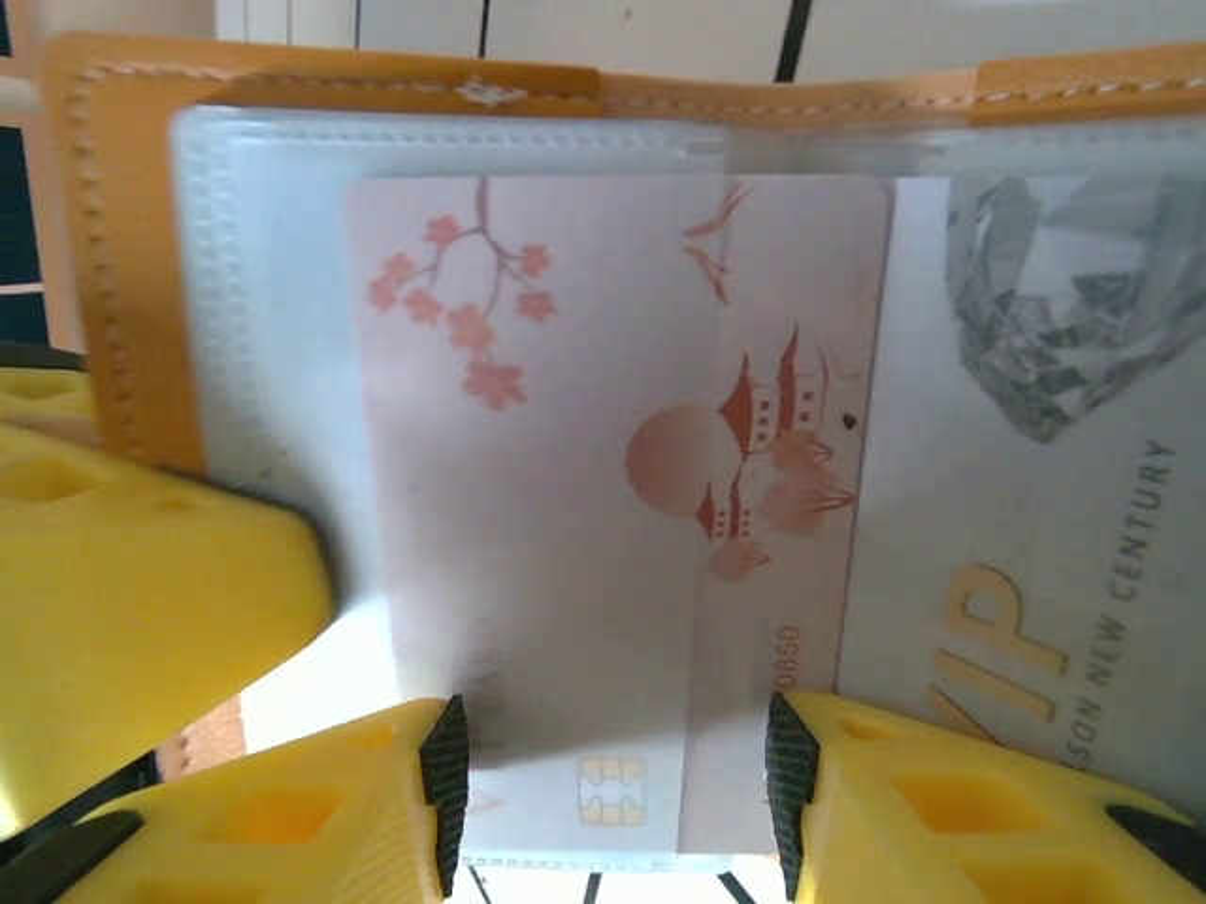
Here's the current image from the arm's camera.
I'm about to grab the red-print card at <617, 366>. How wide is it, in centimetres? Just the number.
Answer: 5.3
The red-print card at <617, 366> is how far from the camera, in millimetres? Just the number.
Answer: 77
